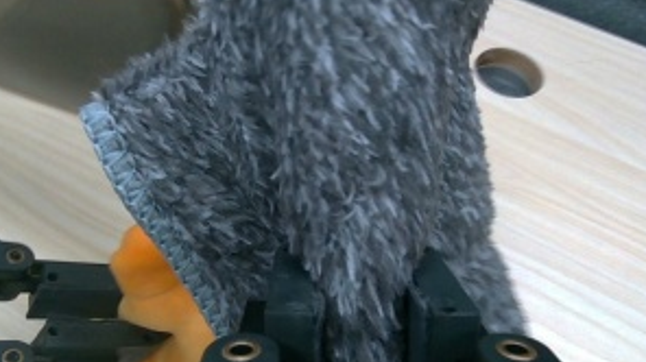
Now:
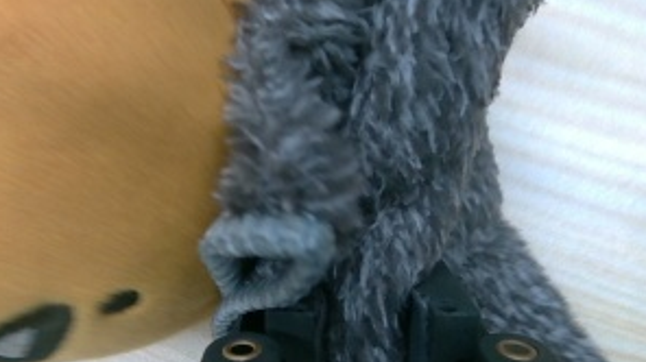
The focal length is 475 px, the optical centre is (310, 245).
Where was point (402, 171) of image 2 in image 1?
moved
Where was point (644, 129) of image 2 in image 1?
out of view
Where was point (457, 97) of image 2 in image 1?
moved
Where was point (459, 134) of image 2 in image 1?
moved
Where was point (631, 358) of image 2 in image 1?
out of view
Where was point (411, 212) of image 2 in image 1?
moved
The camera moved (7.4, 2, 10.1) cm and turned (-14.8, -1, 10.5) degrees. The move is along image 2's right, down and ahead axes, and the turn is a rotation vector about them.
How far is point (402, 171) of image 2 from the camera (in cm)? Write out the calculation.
Same point in image 1: it moved, so can't triangulate
Depth ≈ 7.8 cm
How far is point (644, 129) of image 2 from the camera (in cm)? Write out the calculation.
Same point in image 1: out of view, so can't triangulate
Depth ≈ 14.1 cm
